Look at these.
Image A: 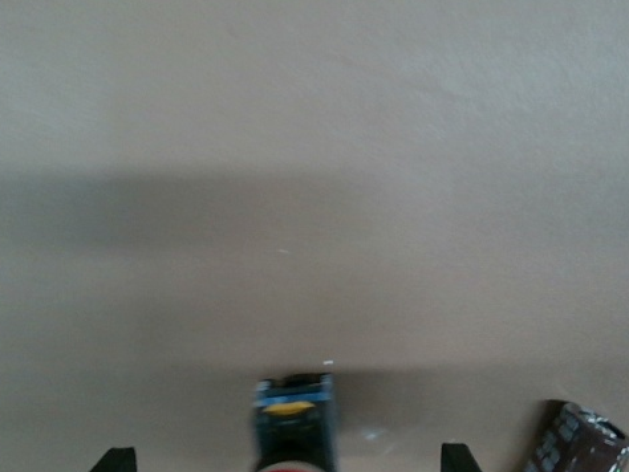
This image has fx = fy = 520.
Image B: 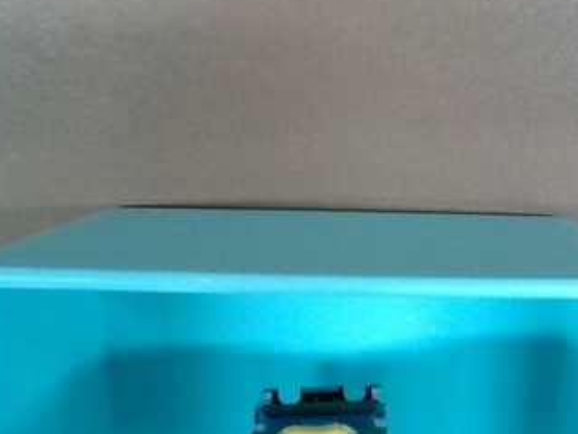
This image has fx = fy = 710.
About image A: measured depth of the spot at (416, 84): 19.6 cm.
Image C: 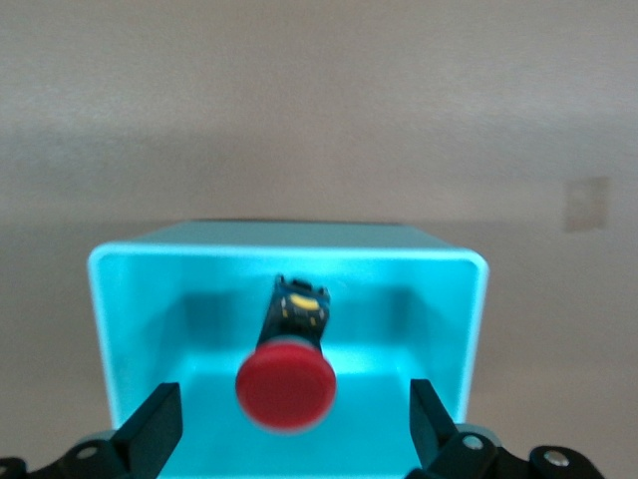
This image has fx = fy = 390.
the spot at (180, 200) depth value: 20.2 cm.
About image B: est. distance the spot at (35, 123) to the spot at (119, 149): 2.2 cm.
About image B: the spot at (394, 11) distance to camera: 17.3 cm.
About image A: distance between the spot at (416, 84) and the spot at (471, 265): 7.5 cm.
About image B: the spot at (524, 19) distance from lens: 17.0 cm.
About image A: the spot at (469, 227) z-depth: 20.4 cm.
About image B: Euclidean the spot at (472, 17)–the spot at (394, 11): 2.0 cm.
